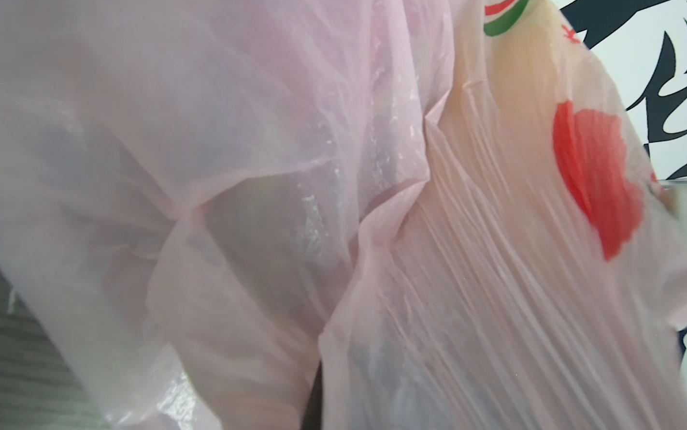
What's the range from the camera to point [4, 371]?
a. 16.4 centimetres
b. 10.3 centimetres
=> b
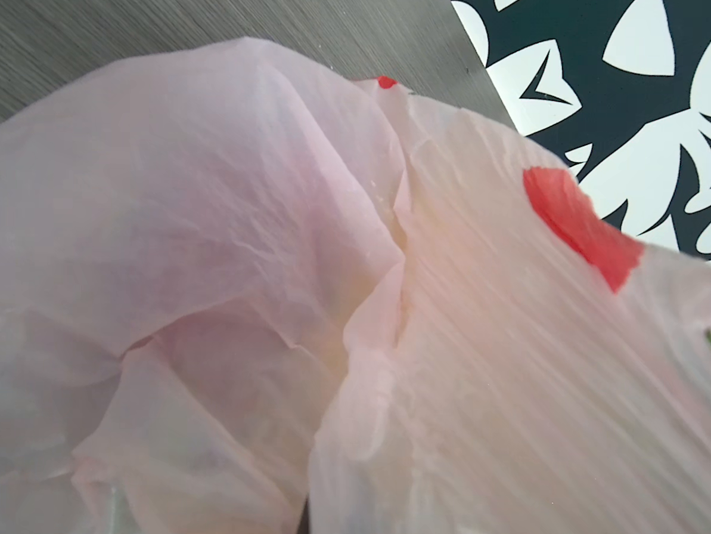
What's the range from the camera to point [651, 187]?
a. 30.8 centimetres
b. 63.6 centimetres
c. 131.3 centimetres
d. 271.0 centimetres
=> b
